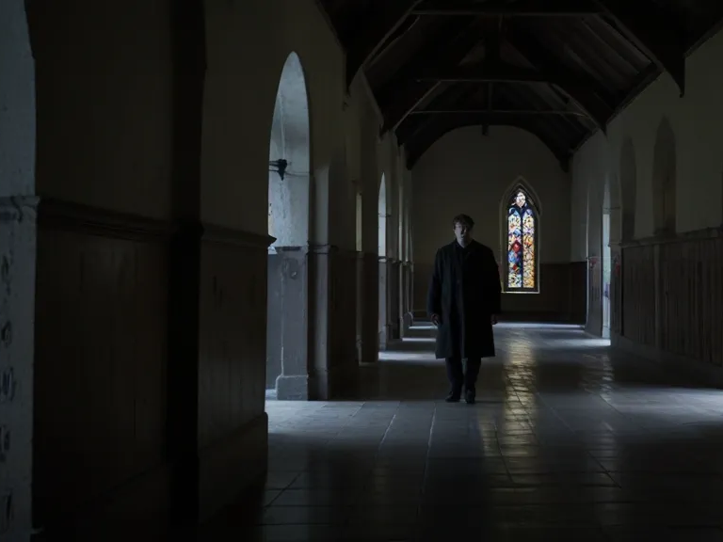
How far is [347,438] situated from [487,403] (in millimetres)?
2160

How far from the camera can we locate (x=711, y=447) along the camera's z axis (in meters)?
5.89

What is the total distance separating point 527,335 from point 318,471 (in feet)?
42.0

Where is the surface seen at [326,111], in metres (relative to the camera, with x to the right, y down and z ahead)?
(-0.34, -1.54, 9.09)

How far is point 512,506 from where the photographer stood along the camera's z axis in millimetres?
4335

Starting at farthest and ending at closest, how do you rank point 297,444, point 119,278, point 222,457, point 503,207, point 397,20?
point 503,207, point 397,20, point 297,444, point 222,457, point 119,278

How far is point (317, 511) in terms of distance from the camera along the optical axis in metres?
4.31

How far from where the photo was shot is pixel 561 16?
12.7 m

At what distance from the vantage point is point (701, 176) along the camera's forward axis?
10.0 metres

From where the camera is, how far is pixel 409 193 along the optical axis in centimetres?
2336

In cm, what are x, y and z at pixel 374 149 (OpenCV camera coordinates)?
(18, -175, 1356)

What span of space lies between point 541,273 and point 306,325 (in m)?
16.9

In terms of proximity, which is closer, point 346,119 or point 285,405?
point 285,405

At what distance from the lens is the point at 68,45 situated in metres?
2.99

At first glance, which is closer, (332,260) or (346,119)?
(332,260)

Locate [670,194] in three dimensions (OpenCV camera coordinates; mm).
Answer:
(3992, -991, 12047)

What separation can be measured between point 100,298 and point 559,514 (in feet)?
7.33

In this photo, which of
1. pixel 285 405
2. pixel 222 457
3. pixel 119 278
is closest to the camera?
pixel 119 278

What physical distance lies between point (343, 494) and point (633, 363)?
8.24 metres

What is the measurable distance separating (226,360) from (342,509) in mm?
928

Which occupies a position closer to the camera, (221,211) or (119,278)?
(119,278)

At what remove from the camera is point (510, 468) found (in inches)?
206

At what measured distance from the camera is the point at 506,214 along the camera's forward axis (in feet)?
80.0
